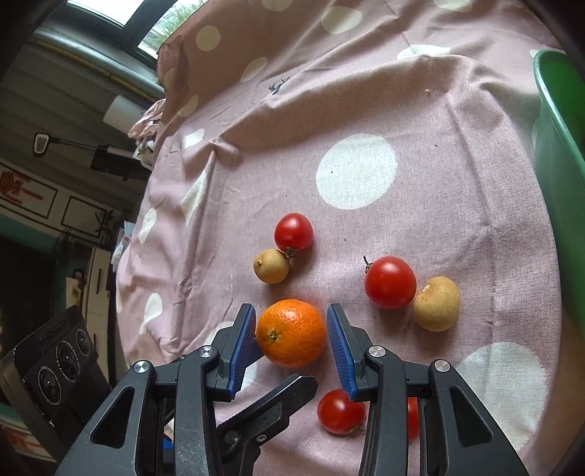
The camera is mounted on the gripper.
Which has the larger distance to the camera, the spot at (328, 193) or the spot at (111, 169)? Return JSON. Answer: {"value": "spot at (111, 169)"}
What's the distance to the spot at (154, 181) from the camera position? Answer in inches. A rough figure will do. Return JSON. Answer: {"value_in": 16}
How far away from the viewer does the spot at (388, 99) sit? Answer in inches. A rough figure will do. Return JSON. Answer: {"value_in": 6}
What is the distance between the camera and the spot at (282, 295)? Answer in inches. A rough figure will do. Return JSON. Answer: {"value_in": 7}
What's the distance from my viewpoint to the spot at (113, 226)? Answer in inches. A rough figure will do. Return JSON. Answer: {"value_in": 68}
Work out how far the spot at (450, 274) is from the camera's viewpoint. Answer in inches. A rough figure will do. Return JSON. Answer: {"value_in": 4}
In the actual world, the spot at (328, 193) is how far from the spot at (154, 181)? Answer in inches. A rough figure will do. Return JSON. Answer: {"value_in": 16}
